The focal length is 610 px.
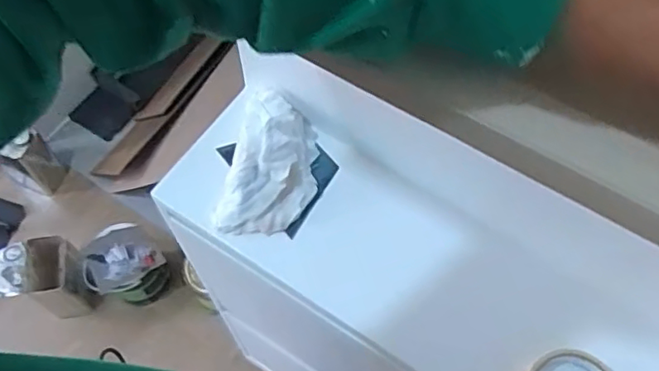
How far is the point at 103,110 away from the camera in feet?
6.622

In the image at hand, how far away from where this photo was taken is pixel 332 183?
0.711 m

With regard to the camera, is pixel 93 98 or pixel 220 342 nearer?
pixel 220 342

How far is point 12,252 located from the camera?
5.264 feet

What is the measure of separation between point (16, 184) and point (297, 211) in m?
1.514

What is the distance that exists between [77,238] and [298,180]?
4.707ft

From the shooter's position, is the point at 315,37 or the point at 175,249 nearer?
the point at 315,37

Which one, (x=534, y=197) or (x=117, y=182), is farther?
(x=117, y=182)

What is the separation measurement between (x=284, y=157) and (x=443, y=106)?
433 mm

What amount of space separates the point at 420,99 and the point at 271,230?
434mm

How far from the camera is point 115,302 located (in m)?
1.752

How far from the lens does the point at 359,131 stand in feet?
2.483

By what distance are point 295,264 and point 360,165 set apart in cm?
14.1

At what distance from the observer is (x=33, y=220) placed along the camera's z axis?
6.221 ft

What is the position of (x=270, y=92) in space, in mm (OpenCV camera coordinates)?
(-70, -111, 727)

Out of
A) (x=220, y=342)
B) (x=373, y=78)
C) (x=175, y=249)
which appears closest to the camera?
(x=373, y=78)

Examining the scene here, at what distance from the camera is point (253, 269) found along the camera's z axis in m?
0.687

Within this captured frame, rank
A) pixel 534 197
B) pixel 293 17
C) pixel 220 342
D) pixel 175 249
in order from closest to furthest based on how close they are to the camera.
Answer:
1. pixel 293 17
2. pixel 534 197
3. pixel 220 342
4. pixel 175 249

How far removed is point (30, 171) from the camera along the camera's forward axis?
6.150 ft

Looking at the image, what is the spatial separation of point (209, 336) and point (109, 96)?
0.856 m

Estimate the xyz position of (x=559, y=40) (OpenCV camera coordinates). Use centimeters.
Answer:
(7.5, -4.7, 19.9)

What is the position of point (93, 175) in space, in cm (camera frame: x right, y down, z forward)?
(-72.9, -2.9, 189.4)

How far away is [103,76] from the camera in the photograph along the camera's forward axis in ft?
6.368
